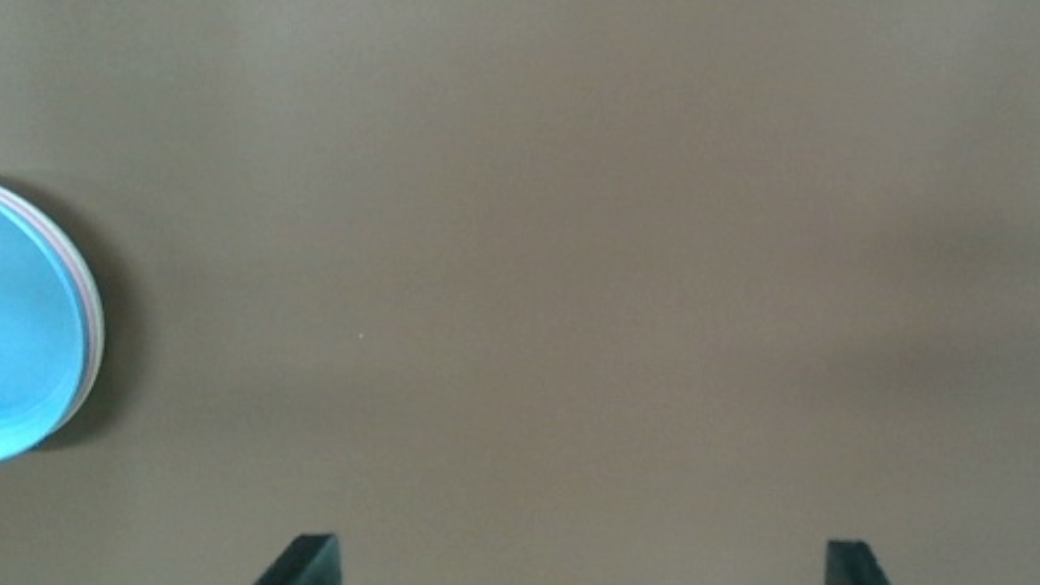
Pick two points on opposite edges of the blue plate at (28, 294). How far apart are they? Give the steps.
True span ~ 16.2 cm
Edges: (30, 207), (30, 445)
Span in the image = 445 - 207 = 238 px
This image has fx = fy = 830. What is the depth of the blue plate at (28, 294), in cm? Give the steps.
Depth = focal length * true span / span in the image = 830 * 16.2 / 238 = 56.5 cm
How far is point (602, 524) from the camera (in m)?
0.600
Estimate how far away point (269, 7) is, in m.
0.524
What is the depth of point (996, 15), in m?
0.513
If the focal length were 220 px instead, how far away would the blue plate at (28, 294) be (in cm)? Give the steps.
Depth = focal length * true span / span in the image = 220 * 16.2 / 238 = 15.0 cm
